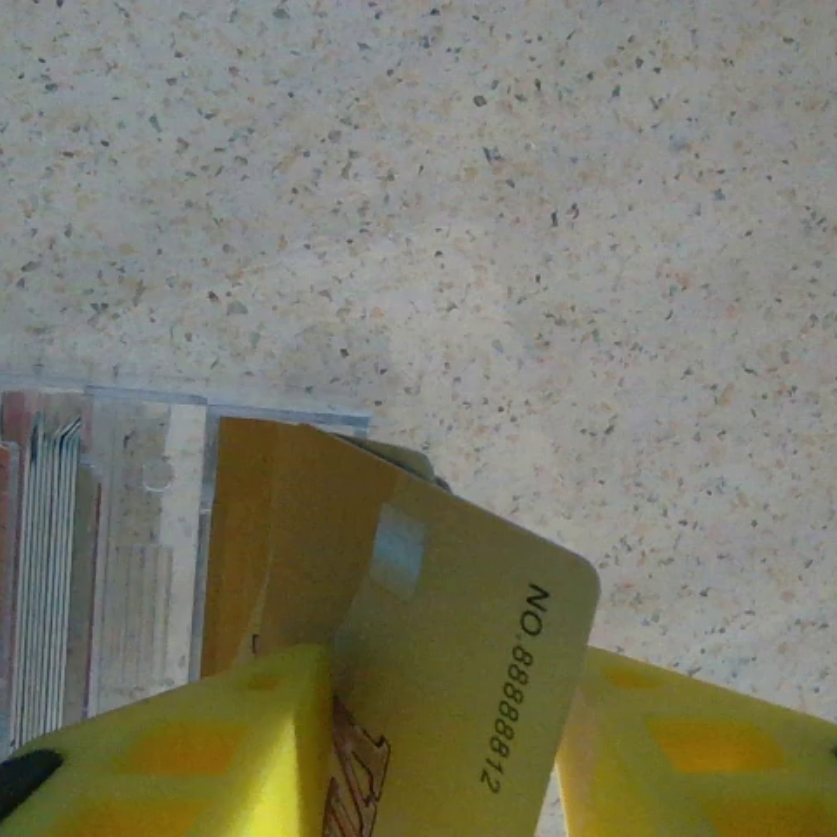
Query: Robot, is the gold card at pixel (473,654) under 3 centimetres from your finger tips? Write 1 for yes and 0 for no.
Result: 1
